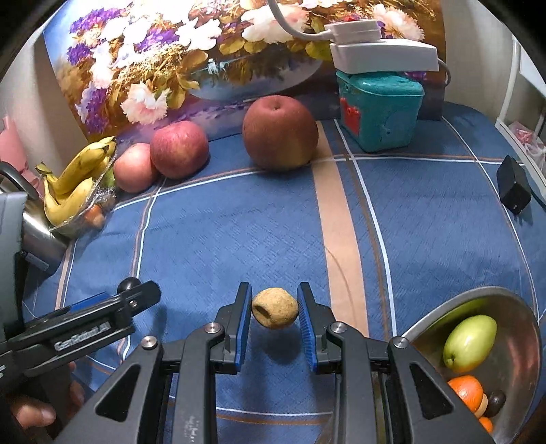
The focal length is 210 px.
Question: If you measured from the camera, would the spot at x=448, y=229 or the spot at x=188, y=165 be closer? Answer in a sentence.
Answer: Of the two, the spot at x=448, y=229 and the spot at x=188, y=165, the one nearest the camera is the spot at x=448, y=229.

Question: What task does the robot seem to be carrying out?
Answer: It seems to be picking up a small round item, perhaps to sort it with the other fruit.

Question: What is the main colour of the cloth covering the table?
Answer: The cloth is mainly blue.

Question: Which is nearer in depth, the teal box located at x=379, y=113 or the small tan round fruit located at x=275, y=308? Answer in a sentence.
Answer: Between the teal box located at x=379, y=113 and the small tan round fruit located at x=275, y=308, the one closer to the camera is the small tan round fruit.

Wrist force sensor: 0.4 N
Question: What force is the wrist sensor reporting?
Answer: 0.4 N

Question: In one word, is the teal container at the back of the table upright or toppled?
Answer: Upright

